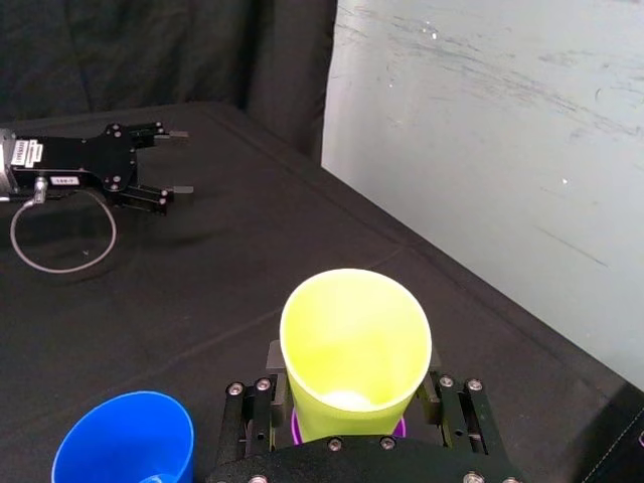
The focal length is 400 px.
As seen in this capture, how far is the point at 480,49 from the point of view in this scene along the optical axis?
2.126 ft

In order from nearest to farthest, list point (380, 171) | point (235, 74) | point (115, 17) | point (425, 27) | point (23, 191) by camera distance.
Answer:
point (23, 191), point (115, 17), point (425, 27), point (235, 74), point (380, 171)

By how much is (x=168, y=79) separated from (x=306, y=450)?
2.648 feet

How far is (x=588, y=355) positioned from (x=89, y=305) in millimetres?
480

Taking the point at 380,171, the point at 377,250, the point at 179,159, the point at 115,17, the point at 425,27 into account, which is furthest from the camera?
the point at 380,171

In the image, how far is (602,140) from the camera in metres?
0.541

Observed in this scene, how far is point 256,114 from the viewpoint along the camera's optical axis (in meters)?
0.892

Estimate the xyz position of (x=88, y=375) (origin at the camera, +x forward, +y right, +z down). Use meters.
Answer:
(0.312, -0.189, 0.102)

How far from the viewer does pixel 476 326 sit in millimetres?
397

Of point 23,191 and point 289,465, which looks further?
point 23,191

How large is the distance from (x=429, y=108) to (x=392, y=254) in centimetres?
41.5

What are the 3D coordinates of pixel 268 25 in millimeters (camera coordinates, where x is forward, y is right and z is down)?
(793, -116, -448)

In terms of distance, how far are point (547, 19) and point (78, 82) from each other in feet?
2.480

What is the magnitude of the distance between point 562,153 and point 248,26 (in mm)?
619

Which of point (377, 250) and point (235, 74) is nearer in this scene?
point (377, 250)

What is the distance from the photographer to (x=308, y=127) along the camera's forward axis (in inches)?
34.69

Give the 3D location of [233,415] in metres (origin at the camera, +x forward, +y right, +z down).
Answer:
(0.147, -0.034, 0.062)

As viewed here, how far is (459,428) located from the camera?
144 mm

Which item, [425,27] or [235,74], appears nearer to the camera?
[425,27]

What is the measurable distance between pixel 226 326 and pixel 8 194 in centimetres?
22.4

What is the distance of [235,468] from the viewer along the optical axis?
0.379 ft

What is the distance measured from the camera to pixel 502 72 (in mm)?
628

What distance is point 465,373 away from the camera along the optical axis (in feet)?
1.153
